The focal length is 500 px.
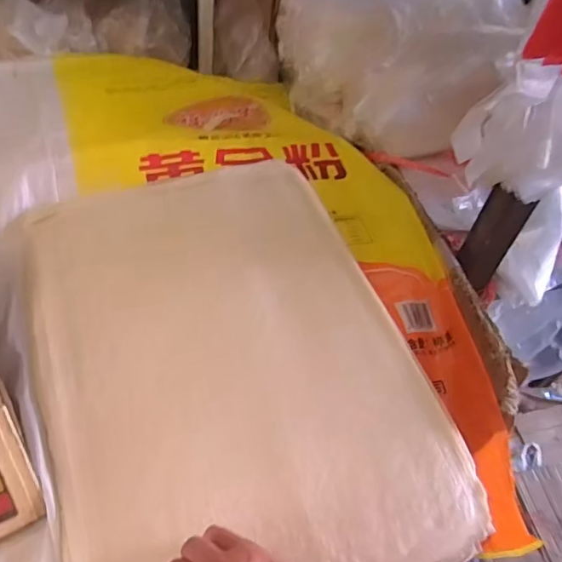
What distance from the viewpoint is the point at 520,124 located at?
413mm

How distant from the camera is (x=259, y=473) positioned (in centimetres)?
41.2

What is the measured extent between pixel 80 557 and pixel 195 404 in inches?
5.76

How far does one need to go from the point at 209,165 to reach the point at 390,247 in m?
0.260

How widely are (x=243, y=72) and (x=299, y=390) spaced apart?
66.4cm

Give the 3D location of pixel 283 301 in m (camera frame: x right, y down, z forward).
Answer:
(0.002, 0.024, 0.516)

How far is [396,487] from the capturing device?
41.6 centimetres

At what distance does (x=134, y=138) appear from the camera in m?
0.676

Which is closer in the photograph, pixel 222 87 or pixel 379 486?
pixel 379 486

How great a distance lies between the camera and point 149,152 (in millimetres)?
664

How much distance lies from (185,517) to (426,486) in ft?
0.677

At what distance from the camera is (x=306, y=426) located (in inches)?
17.32

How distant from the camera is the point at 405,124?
71.2 centimetres

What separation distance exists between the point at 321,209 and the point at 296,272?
0.334 ft

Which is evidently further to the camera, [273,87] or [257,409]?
[273,87]

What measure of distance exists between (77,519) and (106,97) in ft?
2.017

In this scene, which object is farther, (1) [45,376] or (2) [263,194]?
(2) [263,194]

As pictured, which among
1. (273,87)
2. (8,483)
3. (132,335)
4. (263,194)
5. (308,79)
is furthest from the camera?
(273,87)

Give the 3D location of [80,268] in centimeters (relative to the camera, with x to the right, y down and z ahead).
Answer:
(-20.8, -1.0, 51.6)

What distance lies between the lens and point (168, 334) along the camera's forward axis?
0.471 m

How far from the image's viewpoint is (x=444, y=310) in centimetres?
58.1

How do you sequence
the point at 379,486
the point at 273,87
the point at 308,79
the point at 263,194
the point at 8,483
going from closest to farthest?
the point at 8,483 → the point at 379,486 → the point at 263,194 → the point at 308,79 → the point at 273,87

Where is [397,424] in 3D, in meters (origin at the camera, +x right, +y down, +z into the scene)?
(0.105, 0.132, 0.446)
